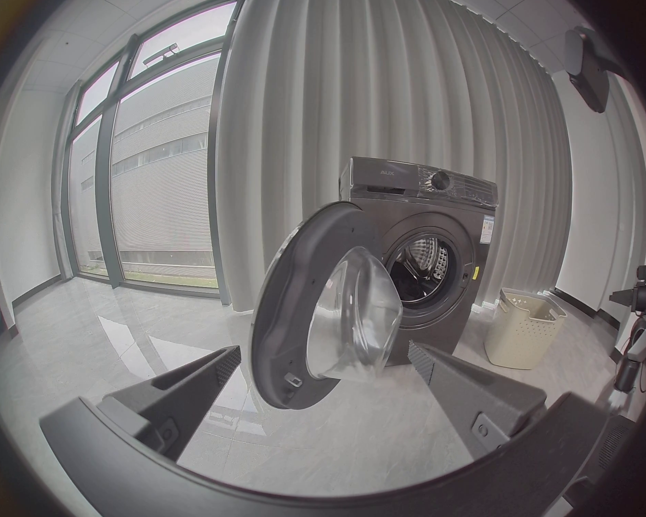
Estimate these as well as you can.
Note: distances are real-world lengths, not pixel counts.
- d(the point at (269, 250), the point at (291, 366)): 78.9 centimetres
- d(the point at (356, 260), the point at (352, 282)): 5.2 centimetres
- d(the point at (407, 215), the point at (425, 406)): 72.3 centimetres
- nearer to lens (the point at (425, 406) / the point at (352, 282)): the point at (352, 282)
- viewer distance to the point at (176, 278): 132.8 centimetres
